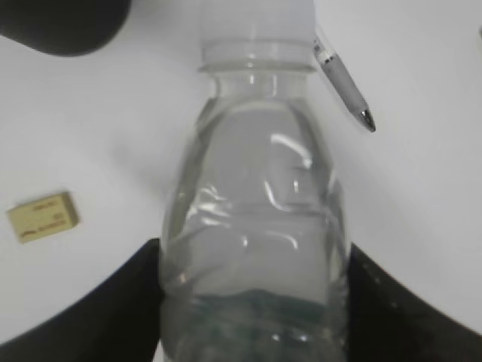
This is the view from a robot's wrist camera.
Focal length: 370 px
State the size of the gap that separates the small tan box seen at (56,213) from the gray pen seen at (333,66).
about 16.9 cm

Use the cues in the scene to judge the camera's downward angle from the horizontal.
about 77 deg

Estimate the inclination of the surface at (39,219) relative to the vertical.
about 89 deg

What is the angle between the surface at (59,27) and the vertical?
about 1 deg

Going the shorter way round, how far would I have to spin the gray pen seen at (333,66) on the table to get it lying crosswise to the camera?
about 55 deg

